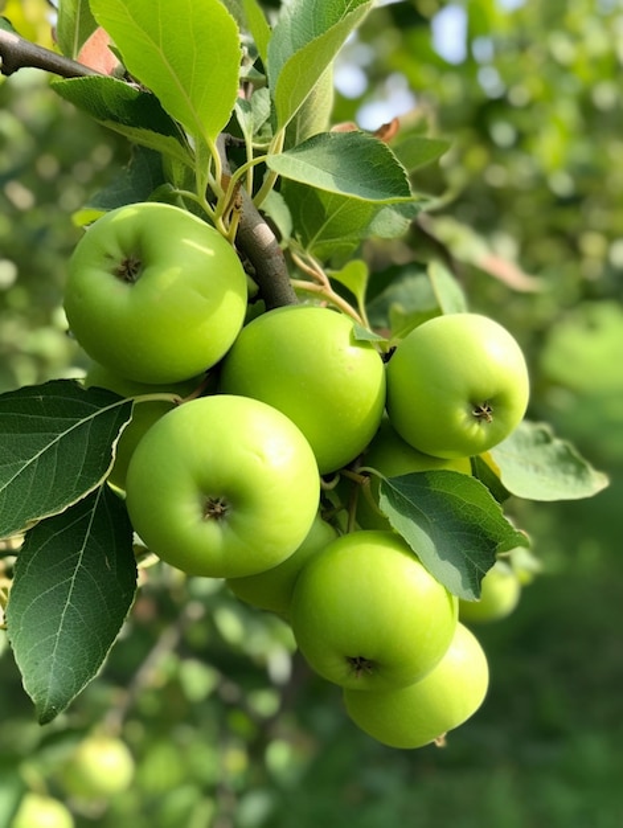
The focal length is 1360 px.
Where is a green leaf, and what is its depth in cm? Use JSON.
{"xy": [70, 599], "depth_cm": 50.6}
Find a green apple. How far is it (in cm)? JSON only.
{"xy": [222, 487], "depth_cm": 48.1}
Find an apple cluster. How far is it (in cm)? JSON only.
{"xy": [291, 453], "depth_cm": 48.8}
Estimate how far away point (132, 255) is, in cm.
49.8
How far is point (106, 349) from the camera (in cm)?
49.8
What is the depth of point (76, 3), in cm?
56.2
